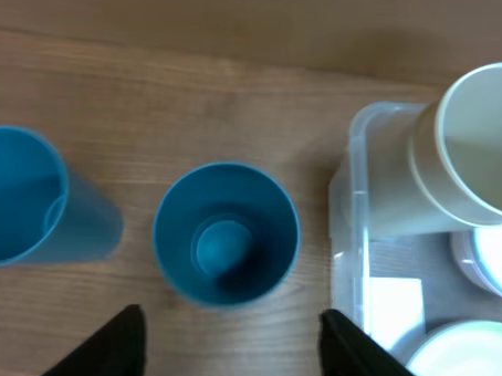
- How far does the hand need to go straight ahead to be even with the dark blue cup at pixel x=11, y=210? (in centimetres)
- approx. 19.4 centimetres
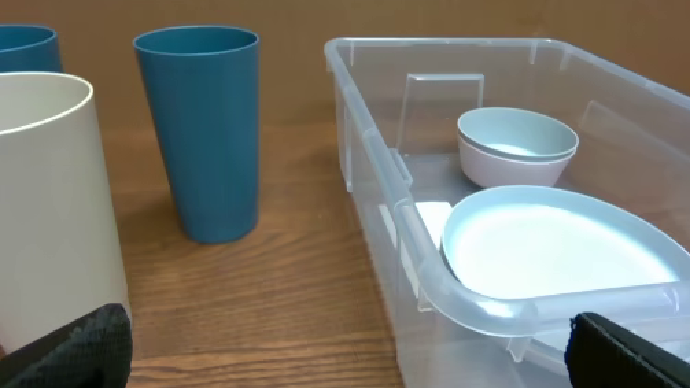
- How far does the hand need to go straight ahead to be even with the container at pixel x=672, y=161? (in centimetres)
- approx. 25.4 centimetres
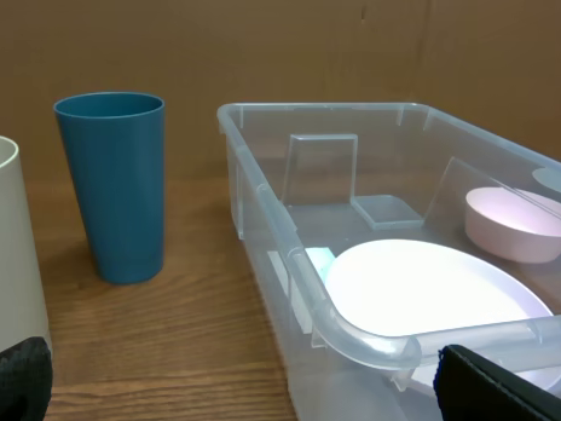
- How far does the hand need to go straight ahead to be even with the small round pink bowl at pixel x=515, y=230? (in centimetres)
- approx. 25.8 centimetres
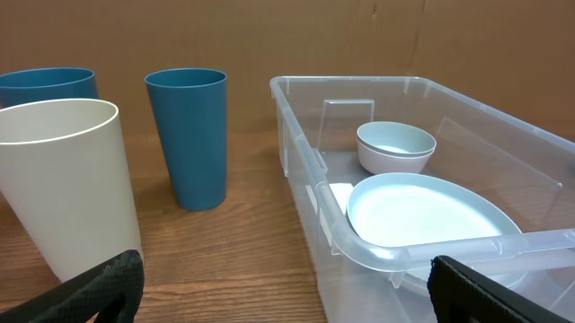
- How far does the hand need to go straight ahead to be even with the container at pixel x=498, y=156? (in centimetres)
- approx. 25.4 centimetres
